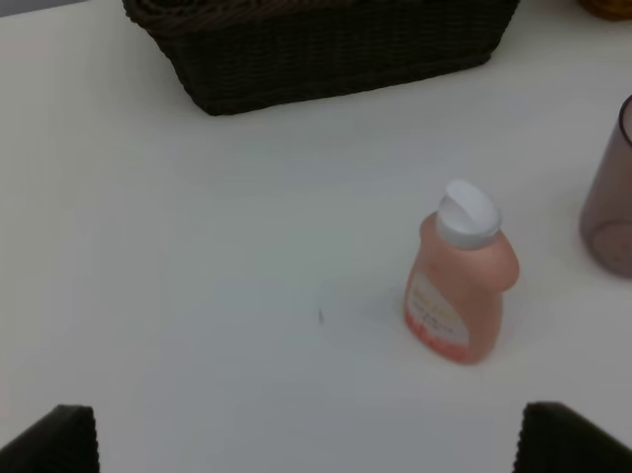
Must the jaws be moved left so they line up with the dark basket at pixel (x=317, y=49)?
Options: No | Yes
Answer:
No
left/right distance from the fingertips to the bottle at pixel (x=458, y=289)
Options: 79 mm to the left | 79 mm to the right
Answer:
79 mm to the right
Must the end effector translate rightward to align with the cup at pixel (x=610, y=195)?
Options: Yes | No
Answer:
Yes
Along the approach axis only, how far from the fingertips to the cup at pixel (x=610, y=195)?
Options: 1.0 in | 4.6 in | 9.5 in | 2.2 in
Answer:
9.5 in
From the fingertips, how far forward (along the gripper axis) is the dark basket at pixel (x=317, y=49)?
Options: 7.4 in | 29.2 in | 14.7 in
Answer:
14.7 in
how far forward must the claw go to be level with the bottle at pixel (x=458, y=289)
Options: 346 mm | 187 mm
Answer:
187 mm
